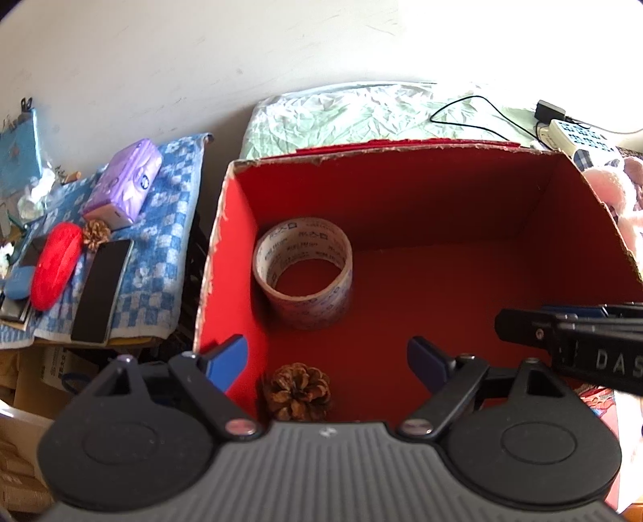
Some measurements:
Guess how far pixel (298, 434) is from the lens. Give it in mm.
58 mm.
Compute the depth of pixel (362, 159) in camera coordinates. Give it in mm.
It's 212 mm away.
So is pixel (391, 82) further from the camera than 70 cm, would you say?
Nope.
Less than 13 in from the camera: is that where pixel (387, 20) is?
Nope.
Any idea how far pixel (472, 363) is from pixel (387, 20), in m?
Approximately 0.61 m.
